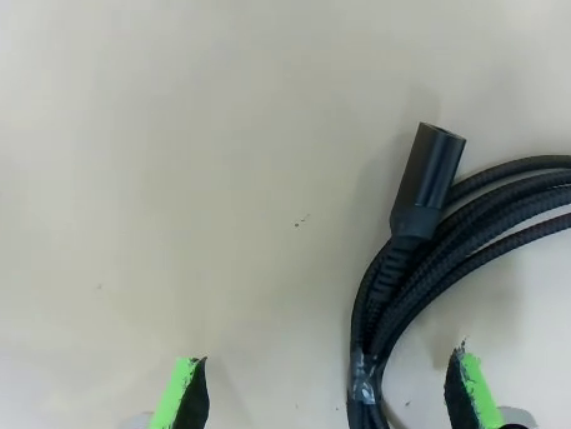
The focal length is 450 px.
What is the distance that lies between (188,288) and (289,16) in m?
0.09

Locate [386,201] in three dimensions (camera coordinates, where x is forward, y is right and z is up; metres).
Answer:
(0.138, 0.031, 0.004)

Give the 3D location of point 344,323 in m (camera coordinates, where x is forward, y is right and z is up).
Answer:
(0.151, 0.020, -0.037)

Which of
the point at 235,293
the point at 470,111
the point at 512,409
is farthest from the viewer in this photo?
the point at 235,293

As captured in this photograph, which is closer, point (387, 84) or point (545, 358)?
point (387, 84)

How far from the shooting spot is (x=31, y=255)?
0.500ft

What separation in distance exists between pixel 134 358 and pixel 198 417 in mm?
43

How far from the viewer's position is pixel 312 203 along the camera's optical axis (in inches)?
5.48

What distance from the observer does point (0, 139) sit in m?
0.14

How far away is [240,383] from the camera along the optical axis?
0.16 meters

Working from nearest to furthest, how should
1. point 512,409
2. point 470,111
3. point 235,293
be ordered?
point 512,409 < point 470,111 < point 235,293

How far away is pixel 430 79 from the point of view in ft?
0.41

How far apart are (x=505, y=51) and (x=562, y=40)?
2.2 centimetres

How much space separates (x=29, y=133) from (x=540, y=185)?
0.17 m

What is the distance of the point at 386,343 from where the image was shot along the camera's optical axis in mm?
138

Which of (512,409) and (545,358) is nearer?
(512,409)

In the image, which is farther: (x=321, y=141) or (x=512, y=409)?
(x=321, y=141)

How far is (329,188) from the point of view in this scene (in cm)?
13.8

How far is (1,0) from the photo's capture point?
4.94 inches

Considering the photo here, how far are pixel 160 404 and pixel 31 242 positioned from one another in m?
0.08

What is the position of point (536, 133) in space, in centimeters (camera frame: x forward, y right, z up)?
(12.7, 7.9, 2.7)

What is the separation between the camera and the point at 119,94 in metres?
0.13

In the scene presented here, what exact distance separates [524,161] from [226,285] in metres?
0.10
